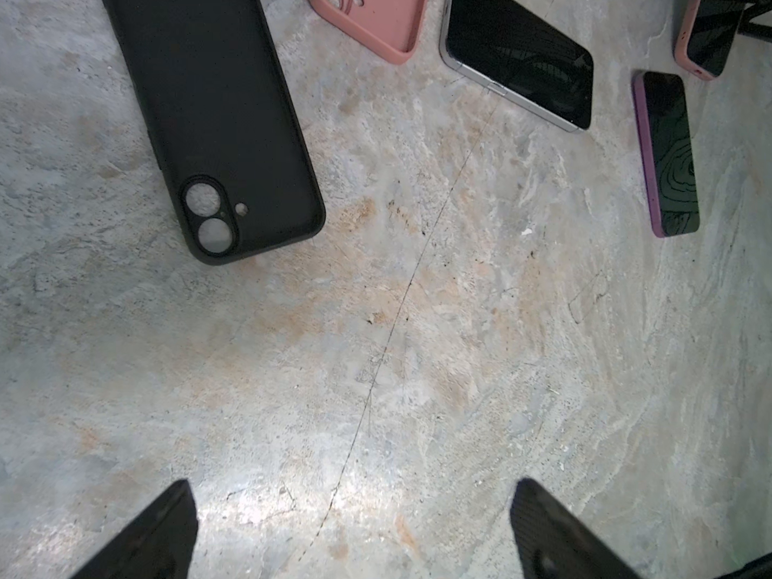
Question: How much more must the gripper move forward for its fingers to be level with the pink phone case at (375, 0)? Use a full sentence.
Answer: The pink phone case at (375, 0) lies ahead of the gripper tips, along the gripper axis, by 22.3cm.

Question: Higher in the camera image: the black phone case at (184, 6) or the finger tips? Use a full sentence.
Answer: The black phone case at (184, 6) is higher in the camera image.

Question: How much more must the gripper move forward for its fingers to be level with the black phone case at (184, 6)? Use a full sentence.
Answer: The black phone case at (184, 6) lies ahead of the gripper tips, along the gripper axis, by 16.5cm.

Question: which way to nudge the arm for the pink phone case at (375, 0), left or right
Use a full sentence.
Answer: To grasp the pink phone case at (375, 0), the jaws have to slide right.

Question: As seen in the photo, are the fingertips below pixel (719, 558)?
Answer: No.

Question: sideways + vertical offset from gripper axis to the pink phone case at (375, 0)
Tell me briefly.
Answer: The gripper should go 1.9cm to the right and 13.7cm up.

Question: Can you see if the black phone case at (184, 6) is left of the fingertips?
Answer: Yes

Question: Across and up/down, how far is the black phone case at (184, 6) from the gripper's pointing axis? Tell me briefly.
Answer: Move 8.2cm to the left and 12.4cm up.

